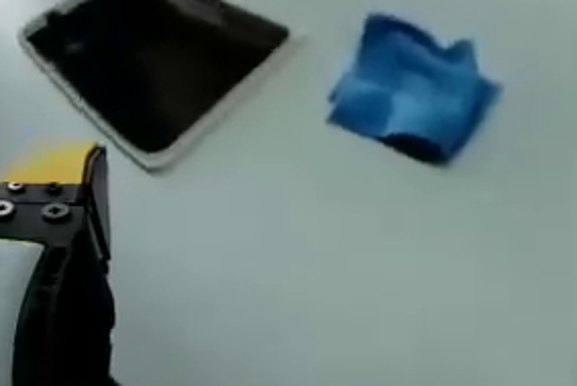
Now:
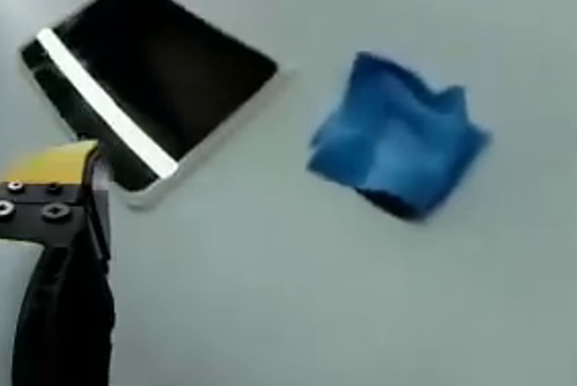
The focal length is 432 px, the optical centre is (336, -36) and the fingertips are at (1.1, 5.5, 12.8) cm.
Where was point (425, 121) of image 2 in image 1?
[438, 72]
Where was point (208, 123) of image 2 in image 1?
[221, 88]
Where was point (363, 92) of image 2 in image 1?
[376, 50]
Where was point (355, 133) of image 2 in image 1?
[371, 87]
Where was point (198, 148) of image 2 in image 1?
[212, 112]
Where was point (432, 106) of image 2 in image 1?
[443, 58]
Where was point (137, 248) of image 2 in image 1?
[149, 213]
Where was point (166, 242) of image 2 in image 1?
[179, 205]
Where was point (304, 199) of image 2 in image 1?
[321, 152]
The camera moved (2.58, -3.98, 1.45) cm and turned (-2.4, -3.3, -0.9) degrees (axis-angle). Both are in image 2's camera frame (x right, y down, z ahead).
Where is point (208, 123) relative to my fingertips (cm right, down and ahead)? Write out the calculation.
Same point in image 1: (221, 88)
Lens distortion: too large to triangulate
Depth ~ 28.1 cm
Right of the camera ~ -9.0 cm
Down from the camera ~ 11.2 cm
Offset = (right, down, depth) - fingertips = (-9.0, 11.2, 28.1) - (1.1, 5.5, 12.8) = (-10.1, 5.7, 15.3) cm
Is that point where the fingertips would close? no
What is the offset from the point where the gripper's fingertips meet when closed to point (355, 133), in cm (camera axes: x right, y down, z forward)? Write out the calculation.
Same point in image 1: (371, 87)
Lens distortion: too large to triangulate
Depth ~ 27.1 cm
Right of the camera ~ 1.3 cm
Down from the camera ~ 11.2 cm
Offset = (right, down, depth) - fingertips = (1.3, 11.2, 27.1) - (1.1, 5.5, 12.8) = (0.2, 5.7, 14.3) cm
Is that point where the fingertips would close? no
